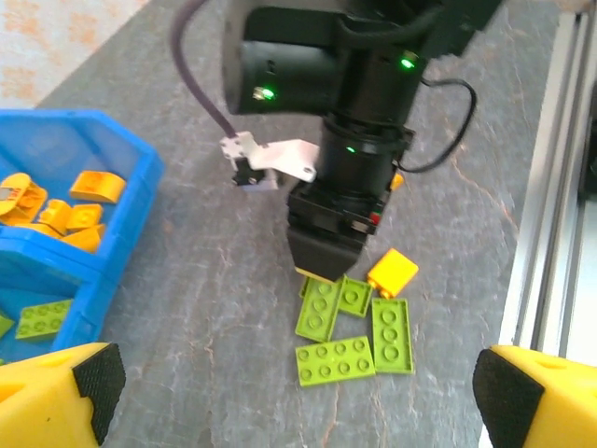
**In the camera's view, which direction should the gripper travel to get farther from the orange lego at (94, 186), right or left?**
Right

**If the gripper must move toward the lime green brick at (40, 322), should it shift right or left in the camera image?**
Left

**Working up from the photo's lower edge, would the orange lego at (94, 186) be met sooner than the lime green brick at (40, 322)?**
No

